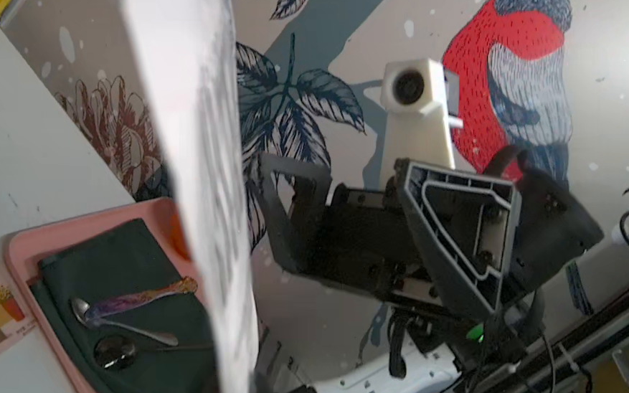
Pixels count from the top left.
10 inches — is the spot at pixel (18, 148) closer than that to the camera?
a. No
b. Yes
a.

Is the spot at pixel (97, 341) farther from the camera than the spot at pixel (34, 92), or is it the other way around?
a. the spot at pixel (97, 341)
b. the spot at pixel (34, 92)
b.

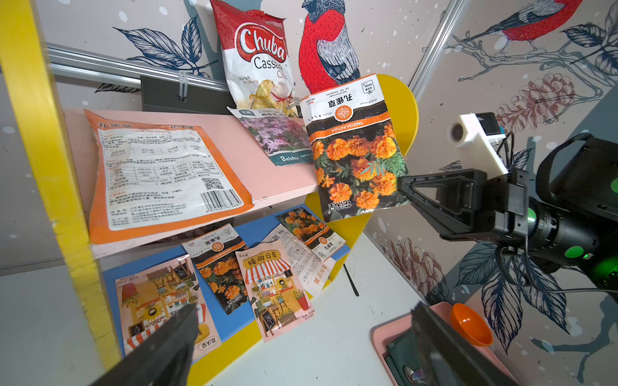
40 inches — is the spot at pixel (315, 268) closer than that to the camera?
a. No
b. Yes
b.

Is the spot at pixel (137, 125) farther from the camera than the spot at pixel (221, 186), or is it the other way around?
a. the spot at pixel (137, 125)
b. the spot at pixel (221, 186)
a.

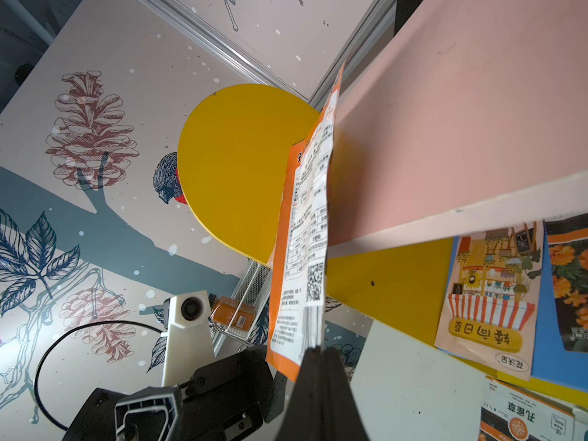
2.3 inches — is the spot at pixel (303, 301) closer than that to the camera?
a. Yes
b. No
b.

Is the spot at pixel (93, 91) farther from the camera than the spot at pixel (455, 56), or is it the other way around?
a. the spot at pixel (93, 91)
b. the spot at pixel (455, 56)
a.

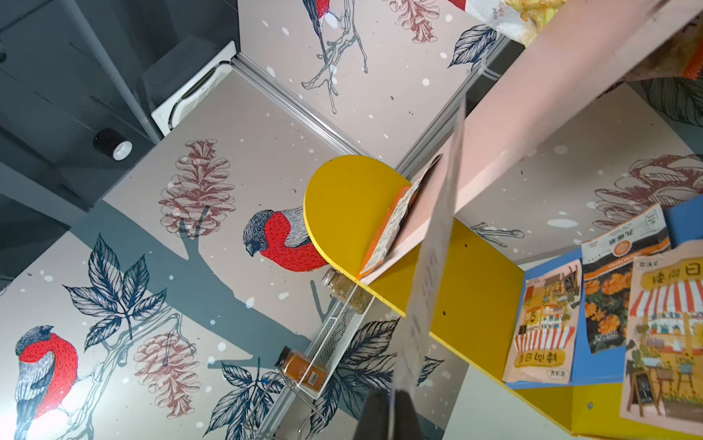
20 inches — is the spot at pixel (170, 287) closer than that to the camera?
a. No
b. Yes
a.

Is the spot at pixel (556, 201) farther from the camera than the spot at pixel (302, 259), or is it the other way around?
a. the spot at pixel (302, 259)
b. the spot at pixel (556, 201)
a.

